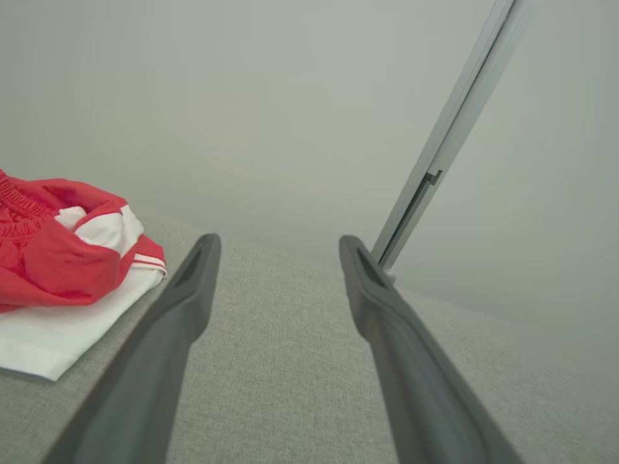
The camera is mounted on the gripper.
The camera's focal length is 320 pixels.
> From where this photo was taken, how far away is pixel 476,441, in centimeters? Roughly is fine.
About 5 cm
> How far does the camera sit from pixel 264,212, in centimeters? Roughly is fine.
About 74 cm
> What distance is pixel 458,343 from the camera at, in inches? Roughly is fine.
About 15 in
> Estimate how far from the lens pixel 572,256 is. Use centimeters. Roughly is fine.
About 76 cm
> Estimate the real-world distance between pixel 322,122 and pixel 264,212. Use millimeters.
About 238 mm
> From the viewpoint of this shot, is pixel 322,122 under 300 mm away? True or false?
False
